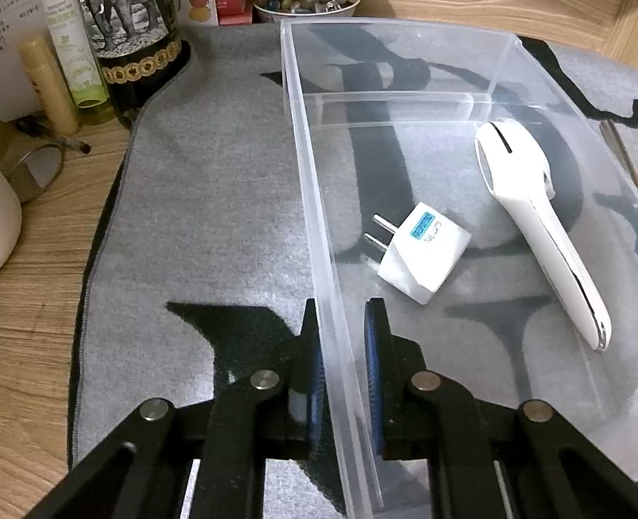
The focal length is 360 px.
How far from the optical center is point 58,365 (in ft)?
0.55

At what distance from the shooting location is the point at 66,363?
0.547 feet

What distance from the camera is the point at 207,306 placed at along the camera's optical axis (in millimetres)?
176

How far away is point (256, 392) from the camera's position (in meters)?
0.08

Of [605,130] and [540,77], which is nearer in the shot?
[540,77]

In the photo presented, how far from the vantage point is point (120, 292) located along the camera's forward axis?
0.18 m

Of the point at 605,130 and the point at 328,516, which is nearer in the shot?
the point at 328,516

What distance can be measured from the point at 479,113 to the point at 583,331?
178 mm

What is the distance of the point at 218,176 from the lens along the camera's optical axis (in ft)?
0.72

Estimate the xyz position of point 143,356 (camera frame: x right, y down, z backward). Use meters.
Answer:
(-0.089, 0.050, -0.164)

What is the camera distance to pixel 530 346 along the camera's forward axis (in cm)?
16.4

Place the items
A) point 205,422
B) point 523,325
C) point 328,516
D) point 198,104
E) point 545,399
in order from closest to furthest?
point 205,422, point 328,516, point 545,399, point 523,325, point 198,104

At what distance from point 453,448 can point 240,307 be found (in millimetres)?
133

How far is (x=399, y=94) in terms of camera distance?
23.1 centimetres

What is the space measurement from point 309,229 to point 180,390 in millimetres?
104

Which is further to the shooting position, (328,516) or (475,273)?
(475,273)

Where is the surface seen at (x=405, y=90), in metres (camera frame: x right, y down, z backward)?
(0.060, -0.118, -0.228)

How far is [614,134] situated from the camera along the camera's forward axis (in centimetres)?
24.2

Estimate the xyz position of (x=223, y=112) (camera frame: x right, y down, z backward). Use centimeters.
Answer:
(-7.3, -10.6, -24.7)

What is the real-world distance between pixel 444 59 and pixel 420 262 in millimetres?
150

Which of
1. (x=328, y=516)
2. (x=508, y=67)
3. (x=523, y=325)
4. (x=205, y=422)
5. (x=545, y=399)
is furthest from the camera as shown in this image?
(x=508, y=67)

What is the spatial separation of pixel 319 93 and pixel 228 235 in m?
0.11

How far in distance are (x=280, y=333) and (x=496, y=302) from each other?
0.11 metres
